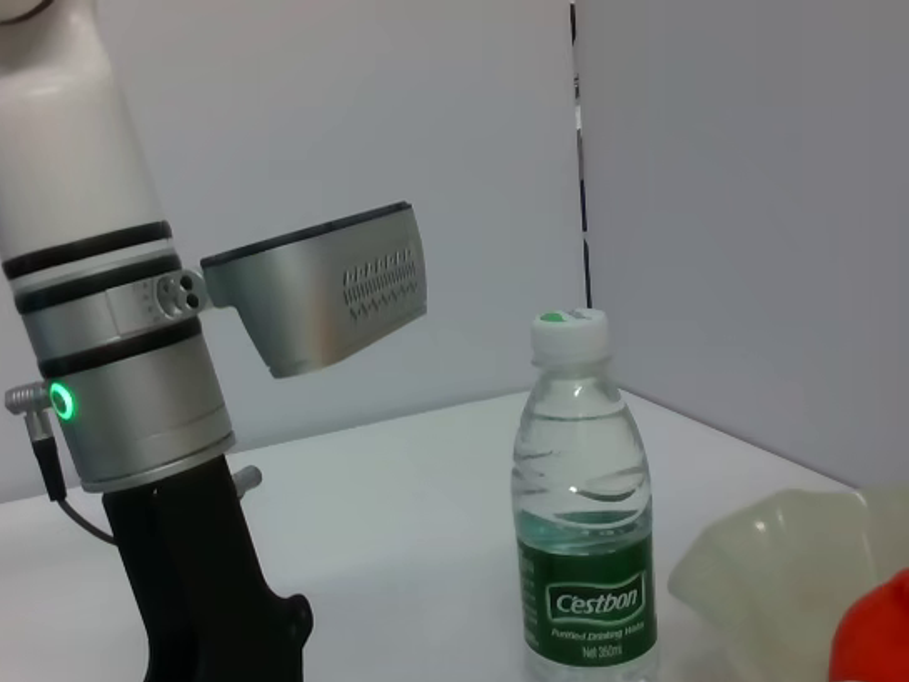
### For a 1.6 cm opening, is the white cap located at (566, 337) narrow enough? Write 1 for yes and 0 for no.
0

